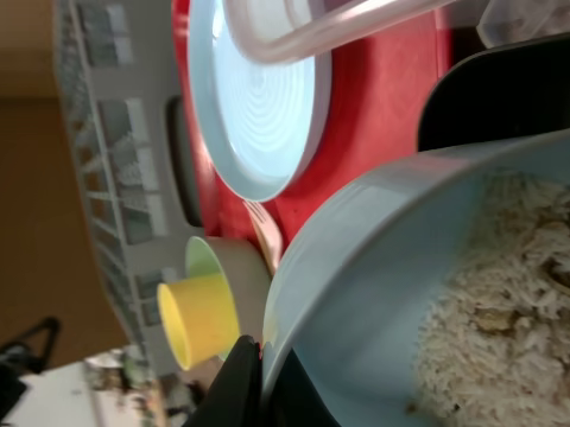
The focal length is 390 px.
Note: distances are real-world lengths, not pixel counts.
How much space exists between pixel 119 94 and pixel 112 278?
49.5cm

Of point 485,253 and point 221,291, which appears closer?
point 485,253

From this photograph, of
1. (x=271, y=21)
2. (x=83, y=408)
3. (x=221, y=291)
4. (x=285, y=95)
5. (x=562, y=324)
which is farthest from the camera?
(x=83, y=408)

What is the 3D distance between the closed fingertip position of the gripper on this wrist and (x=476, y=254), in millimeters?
90

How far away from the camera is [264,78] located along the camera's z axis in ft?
0.89

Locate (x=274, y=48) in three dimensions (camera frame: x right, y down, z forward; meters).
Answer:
(-0.002, -0.036, 0.082)

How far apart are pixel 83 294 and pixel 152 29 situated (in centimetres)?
70.8

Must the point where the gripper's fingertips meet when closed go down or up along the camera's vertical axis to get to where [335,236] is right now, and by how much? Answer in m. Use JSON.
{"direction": "up", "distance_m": 0.029}

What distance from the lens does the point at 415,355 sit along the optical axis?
0.15m

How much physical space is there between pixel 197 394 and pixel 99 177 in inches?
17.74

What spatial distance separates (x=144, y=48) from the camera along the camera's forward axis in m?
0.39

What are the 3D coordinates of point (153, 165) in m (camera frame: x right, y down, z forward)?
(-0.142, -0.052, 0.409)

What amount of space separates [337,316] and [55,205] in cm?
88.6

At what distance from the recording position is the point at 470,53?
14.3cm

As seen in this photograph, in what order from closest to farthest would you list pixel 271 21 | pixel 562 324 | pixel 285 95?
pixel 271 21, pixel 562 324, pixel 285 95

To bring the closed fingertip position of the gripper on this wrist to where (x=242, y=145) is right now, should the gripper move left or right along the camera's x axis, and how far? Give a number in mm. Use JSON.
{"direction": "left", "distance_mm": 30}

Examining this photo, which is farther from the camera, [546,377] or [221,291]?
[221,291]

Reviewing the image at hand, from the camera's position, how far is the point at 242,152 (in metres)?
0.32

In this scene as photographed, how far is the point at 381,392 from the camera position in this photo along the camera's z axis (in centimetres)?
14.4

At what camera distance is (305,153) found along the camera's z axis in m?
0.23

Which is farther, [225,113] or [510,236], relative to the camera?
[225,113]

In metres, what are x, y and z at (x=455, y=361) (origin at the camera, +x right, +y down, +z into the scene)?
(0.063, 0.054, 0.145)

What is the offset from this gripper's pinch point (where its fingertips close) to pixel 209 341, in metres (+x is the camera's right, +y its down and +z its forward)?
(-0.053, 0.065, 0.203)

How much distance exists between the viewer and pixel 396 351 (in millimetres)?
146

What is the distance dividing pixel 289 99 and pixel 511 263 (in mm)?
164

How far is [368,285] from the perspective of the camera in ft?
0.44
